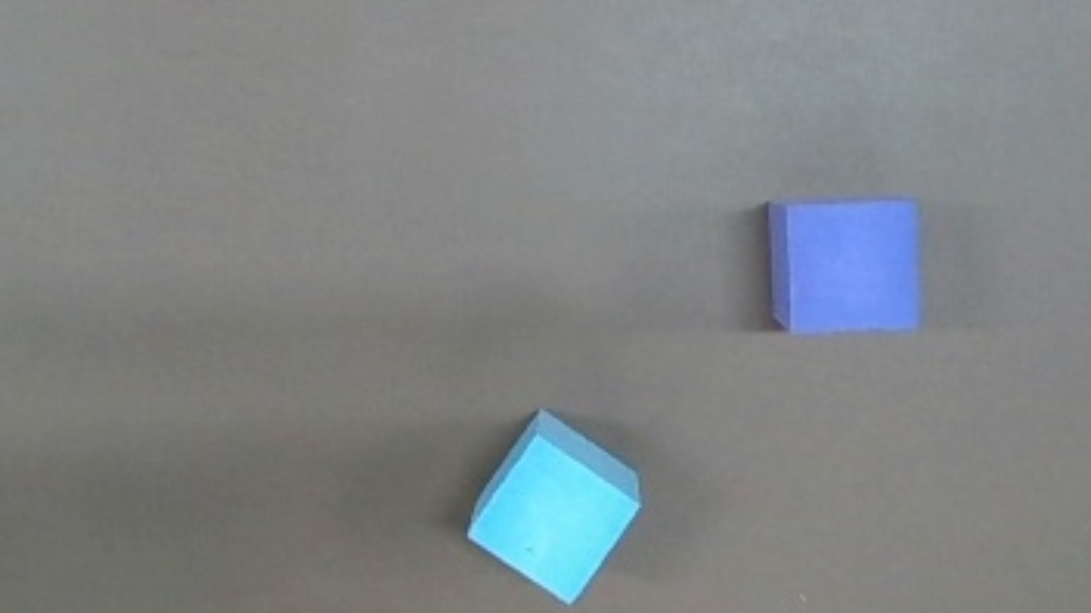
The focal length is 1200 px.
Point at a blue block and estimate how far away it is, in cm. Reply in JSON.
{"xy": [562, 499], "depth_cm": 56.0}
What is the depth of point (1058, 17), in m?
0.601
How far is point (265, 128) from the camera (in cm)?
61.2
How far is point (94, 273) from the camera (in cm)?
61.8
